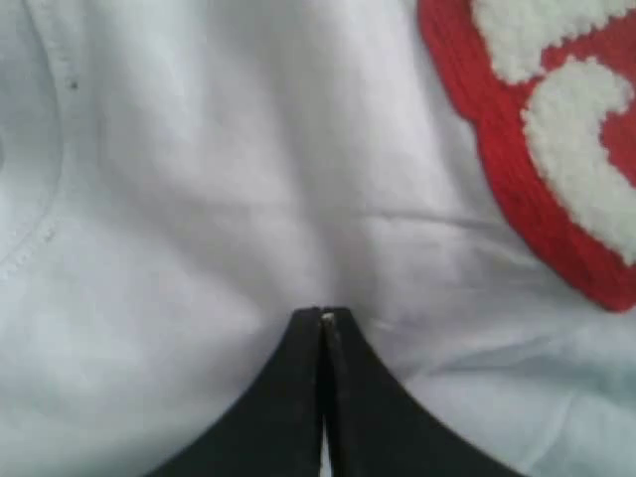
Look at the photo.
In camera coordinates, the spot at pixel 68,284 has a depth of 12.6 cm.
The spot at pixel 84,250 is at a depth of 12.7 cm.
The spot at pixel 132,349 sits 12.5 cm from the camera.
